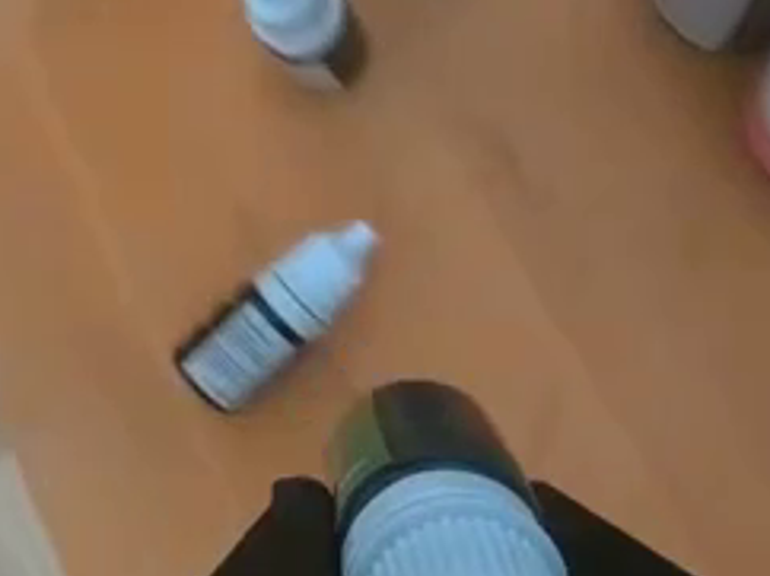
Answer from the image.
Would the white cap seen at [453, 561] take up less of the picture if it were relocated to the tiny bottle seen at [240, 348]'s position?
yes
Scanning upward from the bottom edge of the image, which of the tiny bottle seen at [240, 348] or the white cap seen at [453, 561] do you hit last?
the tiny bottle
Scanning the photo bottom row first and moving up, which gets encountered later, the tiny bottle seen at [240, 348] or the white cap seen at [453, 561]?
the tiny bottle
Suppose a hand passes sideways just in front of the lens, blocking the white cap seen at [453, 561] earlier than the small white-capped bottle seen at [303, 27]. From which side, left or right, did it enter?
right
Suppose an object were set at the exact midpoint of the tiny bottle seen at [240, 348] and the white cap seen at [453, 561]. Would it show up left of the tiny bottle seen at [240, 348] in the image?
no
